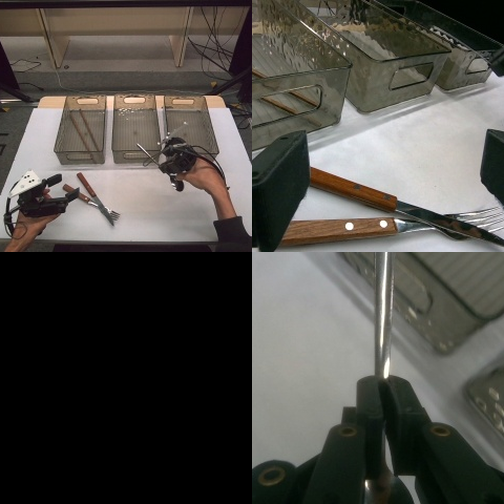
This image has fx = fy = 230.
point x=364, y=335 z distance from camera - 20 centimetres
less depth (point x=442, y=344 vs point x=433, y=287) - Point x=433, y=287
distance from camera to point x=451, y=400 - 19 centimetres
